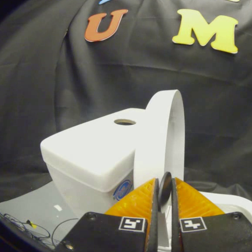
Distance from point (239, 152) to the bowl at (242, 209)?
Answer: 58.5 centimeters
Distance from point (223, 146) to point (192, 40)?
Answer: 83.7 centimeters
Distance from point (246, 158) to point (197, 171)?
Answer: 40.4 centimeters
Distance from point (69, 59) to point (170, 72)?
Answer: 82.3 centimeters
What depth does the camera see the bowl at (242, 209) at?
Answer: 30.6 centimeters
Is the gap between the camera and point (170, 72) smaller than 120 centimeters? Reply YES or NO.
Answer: YES
